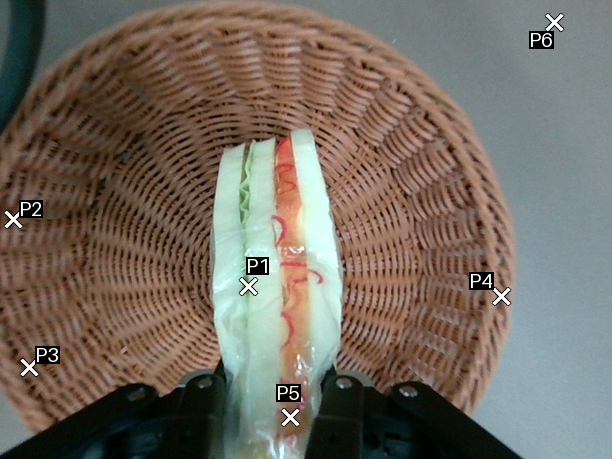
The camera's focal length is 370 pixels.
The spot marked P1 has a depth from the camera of 13.6 cm.
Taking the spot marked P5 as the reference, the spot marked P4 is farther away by 7.7 cm.
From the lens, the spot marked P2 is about 20.0 cm away.
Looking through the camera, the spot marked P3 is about 21.1 cm away.
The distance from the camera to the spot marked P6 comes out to 23.5 cm.
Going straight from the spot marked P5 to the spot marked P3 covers 17.8 cm.
